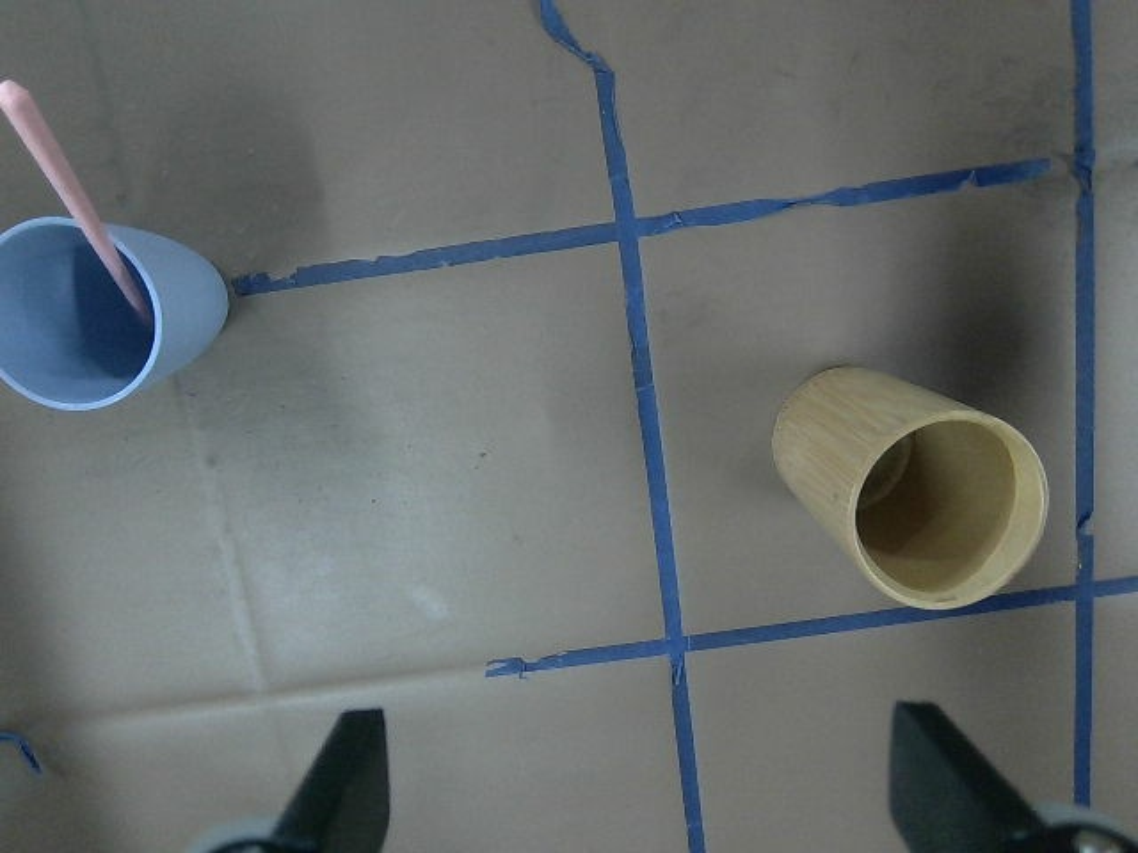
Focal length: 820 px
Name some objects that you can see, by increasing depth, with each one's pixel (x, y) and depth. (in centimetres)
1. pink stick: [16, 102], 22.8 cm
2. blue plastic cup: [70, 340], 38.5 cm
3. bamboo cup: [937, 500], 40.3 cm

